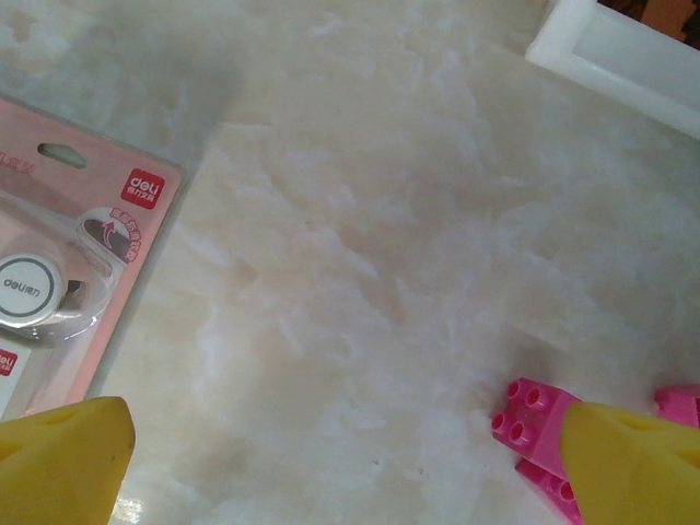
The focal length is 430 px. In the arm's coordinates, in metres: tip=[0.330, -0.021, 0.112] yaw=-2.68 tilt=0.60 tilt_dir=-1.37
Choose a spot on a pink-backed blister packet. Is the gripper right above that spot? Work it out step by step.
Pink-backed blister packet: pixel (66, 275)
Going straight down, the gripper lands at: (306, 370)
Gap right in the picture: about -0.092 m
Gap up in the picture: about 0.038 m
Picture right, in the arm's axes = (cos(yaw), sin(yaw)) = (cos(-2.68), sin(-2.68)) = (-0.895, -0.445)
Picture up, in the arm's axes = (-sin(yaw), cos(yaw)) = (0.445, -0.895)
Move = gap right * picture right + gap up * picture up = -0.092 * (-0.895, -0.445) + 0.038 * (0.445, -0.895) = (0.099, 0.007) m
Target = tip + move = (0.330, -0.021) + (0.099, 0.007) = (0.429, -0.014) m
Distance to move = sqrt(0.099^2 + 0.007^2) = 0.099 m
Lined up (within 0.02 m)? 0.099 >= 0.02, so no
